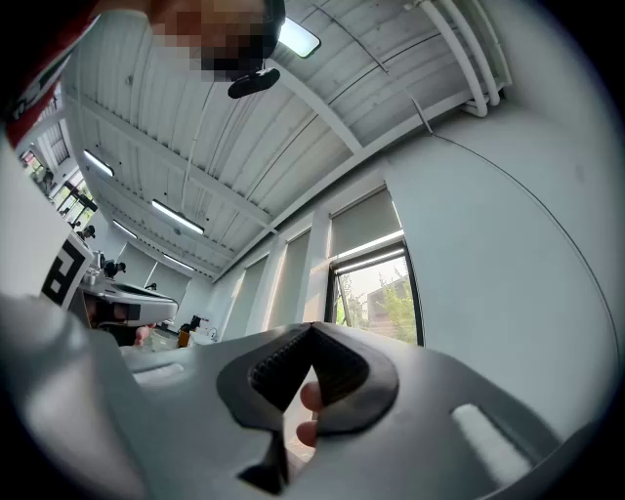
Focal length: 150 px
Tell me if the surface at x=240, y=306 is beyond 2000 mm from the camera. yes
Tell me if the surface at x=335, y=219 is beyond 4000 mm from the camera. no
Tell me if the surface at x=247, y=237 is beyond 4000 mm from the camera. no
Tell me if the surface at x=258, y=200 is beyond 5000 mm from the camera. no
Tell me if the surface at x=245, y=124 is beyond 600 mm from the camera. yes
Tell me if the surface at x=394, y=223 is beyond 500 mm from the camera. yes
